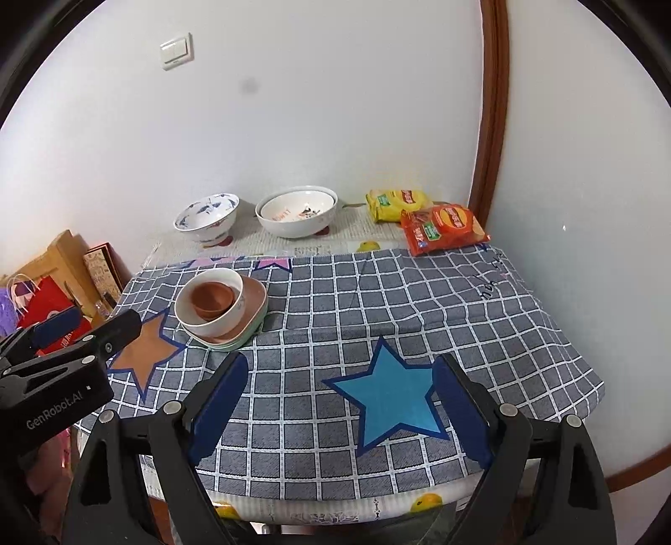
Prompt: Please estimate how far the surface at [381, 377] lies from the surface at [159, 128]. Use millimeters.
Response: 794 mm

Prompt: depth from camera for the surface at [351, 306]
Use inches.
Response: 17.1 in

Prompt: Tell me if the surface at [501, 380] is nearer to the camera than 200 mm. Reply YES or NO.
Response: NO

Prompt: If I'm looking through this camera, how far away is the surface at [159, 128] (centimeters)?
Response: 47.5 cm

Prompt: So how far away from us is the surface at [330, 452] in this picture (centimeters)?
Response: 26.5 cm

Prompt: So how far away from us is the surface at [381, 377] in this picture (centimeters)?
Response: 33.6 cm

